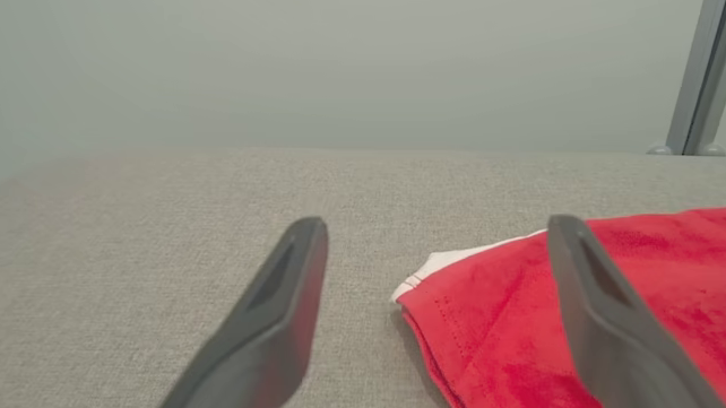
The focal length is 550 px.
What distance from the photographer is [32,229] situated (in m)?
0.37

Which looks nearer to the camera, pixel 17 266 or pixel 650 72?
pixel 17 266

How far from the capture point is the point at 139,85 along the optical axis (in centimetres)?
71.6

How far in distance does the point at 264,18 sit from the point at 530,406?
565 mm

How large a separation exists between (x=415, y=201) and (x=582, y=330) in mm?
278

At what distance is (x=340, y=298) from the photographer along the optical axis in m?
0.28

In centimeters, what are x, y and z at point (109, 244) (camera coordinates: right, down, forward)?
(-14.3, 2.3, 34.0)

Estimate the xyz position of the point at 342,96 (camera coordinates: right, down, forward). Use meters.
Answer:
(-0.025, -0.133, 0.701)

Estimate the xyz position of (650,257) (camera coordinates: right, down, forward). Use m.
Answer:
(0.140, 0.026, 0.256)

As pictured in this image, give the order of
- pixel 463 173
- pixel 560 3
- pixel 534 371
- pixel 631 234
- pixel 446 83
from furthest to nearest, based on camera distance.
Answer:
pixel 446 83 > pixel 560 3 > pixel 463 173 > pixel 631 234 > pixel 534 371

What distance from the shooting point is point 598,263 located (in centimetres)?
8.6

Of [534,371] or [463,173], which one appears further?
[463,173]

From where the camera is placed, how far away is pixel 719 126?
0.69 meters

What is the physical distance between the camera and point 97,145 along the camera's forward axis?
76.5 centimetres

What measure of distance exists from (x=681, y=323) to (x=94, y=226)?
1.077 ft

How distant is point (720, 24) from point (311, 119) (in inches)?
20.60

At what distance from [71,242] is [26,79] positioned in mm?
480

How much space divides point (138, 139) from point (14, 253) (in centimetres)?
43.3

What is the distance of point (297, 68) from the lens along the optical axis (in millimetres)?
687

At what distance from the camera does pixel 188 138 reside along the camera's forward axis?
2.439ft

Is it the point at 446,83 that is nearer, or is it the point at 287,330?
the point at 287,330

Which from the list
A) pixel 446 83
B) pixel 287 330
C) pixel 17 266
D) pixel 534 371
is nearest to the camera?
pixel 287 330

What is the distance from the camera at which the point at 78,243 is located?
346 millimetres
